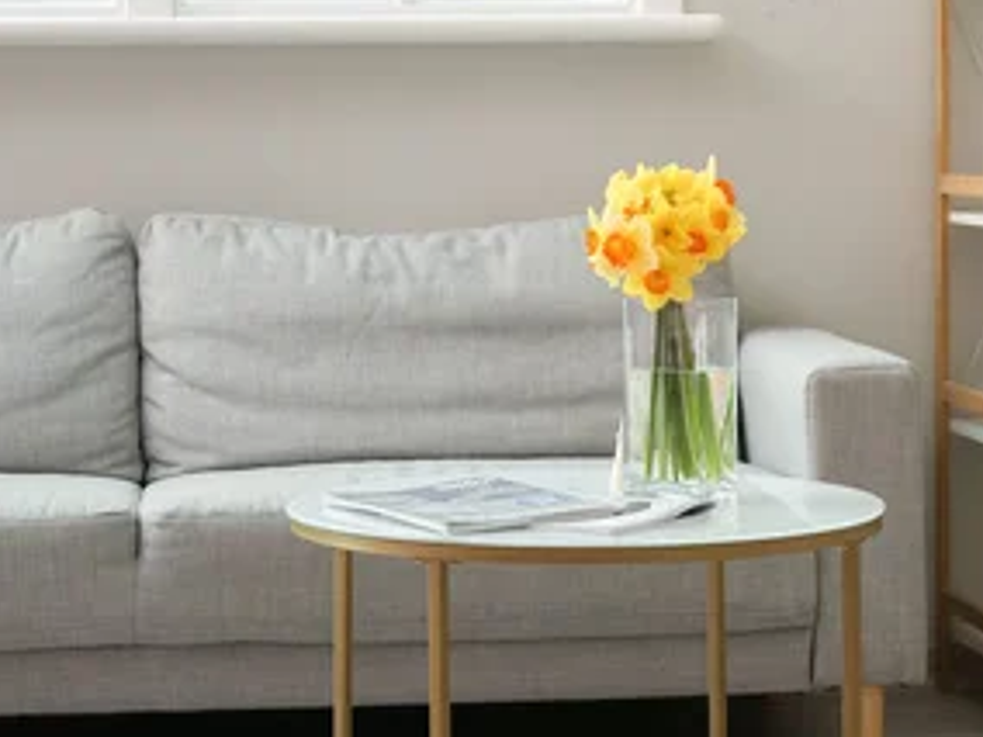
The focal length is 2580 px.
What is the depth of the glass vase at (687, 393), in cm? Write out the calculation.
Edges: (692, 297), (693, 490)
True span ~ 22.0 cm
Span in pixels = sqrt((693 - 692)**2 + (490 - 297)**2) = 193 px
Distance from the camera = focal length * true span / span in pixels = 2580 * 22.0 / 193 = 294.1 cm
